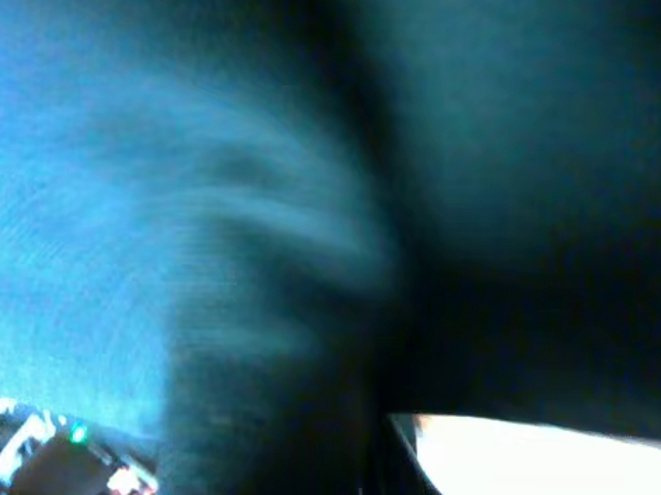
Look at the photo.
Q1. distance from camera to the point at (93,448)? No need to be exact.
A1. 0.39 m

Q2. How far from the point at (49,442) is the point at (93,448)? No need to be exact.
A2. 0.03 m

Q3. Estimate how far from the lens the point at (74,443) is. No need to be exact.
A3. 0.39 m

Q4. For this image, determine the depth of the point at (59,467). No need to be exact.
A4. 0.37 m

